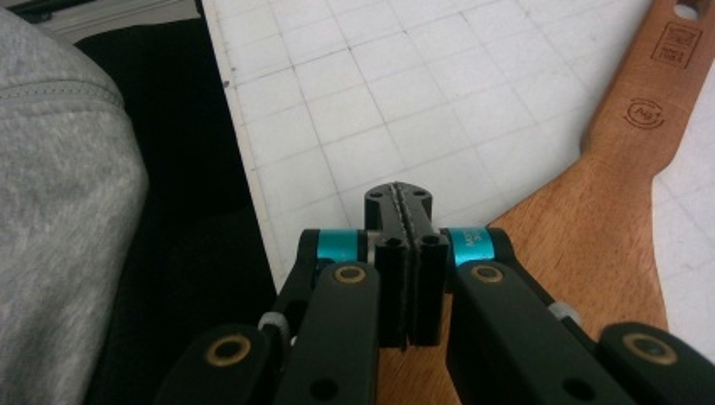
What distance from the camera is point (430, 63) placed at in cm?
13.7

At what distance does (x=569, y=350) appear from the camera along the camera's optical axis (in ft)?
0.158

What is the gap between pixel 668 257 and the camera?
0.329ft

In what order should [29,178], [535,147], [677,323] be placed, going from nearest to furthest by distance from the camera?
[677,323], [535,147], [29,178]

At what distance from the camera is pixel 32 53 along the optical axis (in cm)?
18.9

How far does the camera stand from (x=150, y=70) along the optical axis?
0.242 m

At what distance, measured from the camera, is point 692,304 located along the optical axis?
0.095m

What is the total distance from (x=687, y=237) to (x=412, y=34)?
112 mm

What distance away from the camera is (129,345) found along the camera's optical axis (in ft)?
0.495

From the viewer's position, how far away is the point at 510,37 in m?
0.138

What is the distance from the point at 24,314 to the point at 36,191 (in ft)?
0.172

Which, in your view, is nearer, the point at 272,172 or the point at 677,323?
the point at 677,323

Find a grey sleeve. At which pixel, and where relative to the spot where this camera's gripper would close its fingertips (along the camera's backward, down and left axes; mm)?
(59, 194), offset (-49, -10, 141)

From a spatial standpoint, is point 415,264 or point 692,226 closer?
point 415,264

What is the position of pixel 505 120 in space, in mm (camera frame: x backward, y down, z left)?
(-124, -27, -50)

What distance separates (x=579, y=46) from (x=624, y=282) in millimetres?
87

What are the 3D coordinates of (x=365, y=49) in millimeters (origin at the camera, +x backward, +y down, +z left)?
(-143, -59, -3)

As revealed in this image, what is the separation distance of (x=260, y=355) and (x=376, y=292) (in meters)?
0.021
